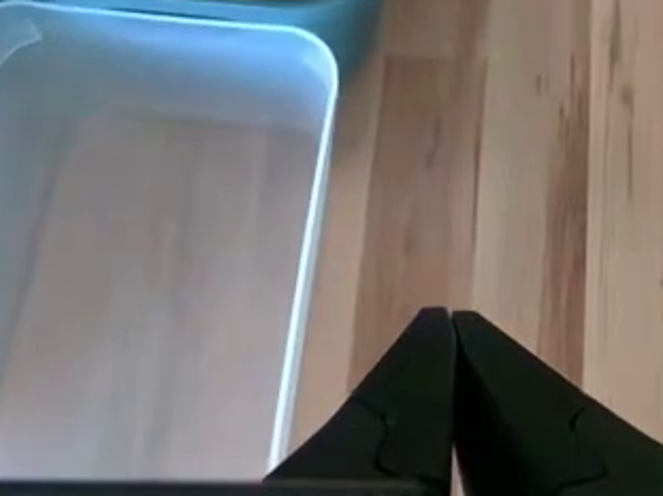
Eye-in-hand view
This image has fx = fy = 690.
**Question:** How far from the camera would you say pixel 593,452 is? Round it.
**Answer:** 0.06 meters.

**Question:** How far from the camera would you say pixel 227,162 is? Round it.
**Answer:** 0.30 meters.

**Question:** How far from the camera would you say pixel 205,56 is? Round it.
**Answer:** 0.26 meters.

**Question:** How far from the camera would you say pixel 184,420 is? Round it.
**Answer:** 0.27 meters.

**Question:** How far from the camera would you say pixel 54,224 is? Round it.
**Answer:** 0.30 meters.

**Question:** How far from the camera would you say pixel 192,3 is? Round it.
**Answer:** 0.23 meters.

